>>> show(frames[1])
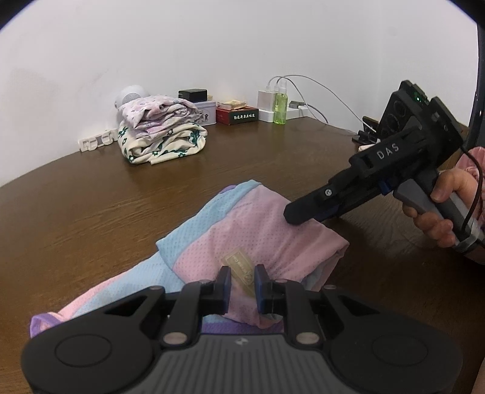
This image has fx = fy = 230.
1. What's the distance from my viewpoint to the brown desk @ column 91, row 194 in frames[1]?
~0.277 meters
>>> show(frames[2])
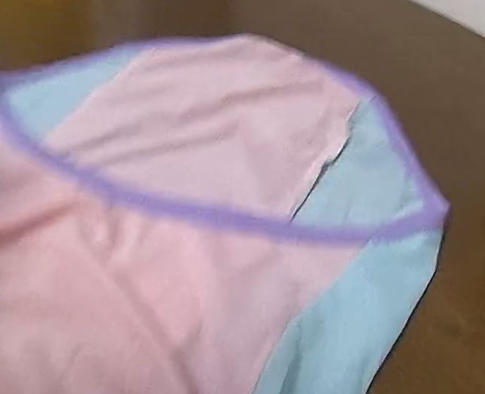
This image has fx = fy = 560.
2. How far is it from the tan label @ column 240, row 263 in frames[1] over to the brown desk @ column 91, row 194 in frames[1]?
~0.257 meters
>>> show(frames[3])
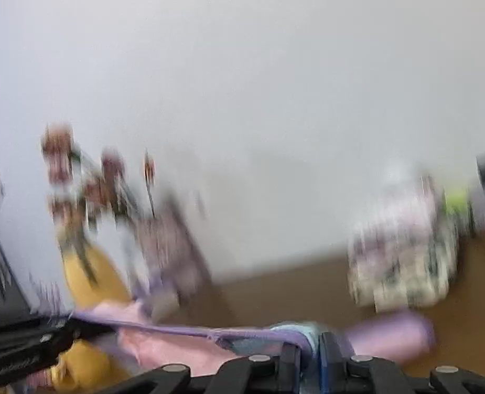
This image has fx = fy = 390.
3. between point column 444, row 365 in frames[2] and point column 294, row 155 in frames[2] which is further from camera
point column 294, row 155 in frames[2]
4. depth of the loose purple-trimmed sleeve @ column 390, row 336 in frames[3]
~0.377 meters
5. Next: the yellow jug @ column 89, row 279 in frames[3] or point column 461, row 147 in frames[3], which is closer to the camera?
point column 461, row 147 in frames[3]
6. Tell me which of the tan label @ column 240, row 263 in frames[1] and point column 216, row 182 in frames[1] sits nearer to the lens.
the tan label @ column 240, row 263 in frames[1]
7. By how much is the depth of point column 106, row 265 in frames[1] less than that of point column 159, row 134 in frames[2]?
0.149 meters
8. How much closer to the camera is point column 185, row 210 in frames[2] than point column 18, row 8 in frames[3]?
1.165 meters
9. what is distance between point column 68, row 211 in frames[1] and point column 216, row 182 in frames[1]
~0.216 meters
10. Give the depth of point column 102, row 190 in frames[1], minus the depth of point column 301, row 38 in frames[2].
-0.179 meters
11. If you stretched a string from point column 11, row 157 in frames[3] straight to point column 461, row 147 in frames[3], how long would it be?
~2.213 meters
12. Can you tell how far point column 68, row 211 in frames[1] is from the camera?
~0.243 meters
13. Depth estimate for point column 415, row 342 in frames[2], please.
~0.233 meters
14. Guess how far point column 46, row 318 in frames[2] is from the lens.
~0.221 meters
